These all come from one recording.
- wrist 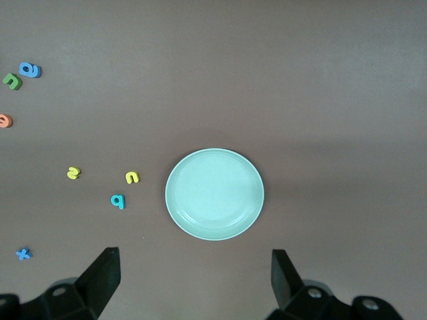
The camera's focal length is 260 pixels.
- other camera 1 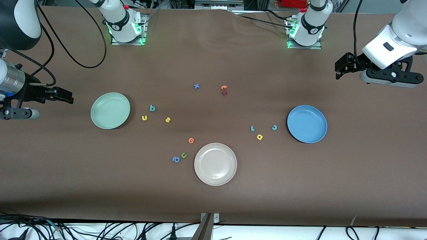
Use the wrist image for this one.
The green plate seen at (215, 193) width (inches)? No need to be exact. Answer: Something like 8 in.
